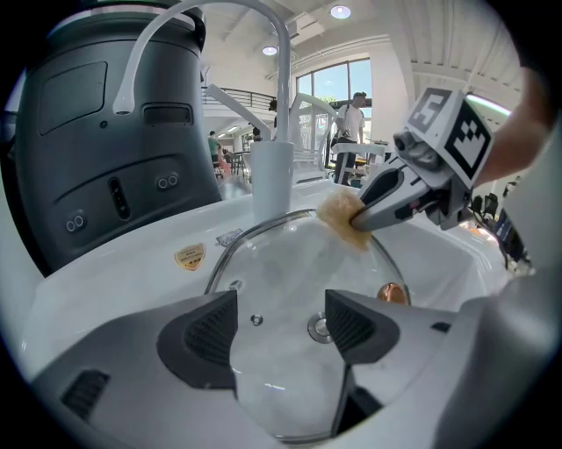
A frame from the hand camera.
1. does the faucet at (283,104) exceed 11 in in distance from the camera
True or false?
false
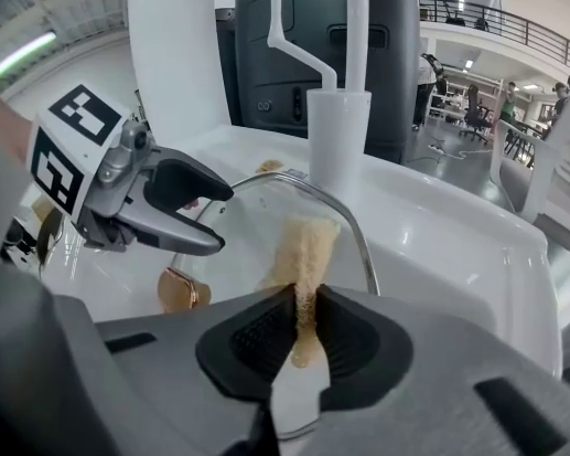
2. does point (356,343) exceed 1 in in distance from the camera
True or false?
true
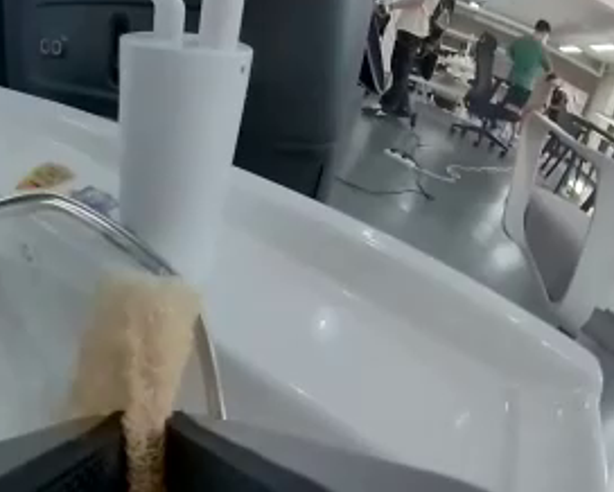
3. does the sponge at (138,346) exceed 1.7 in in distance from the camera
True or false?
true
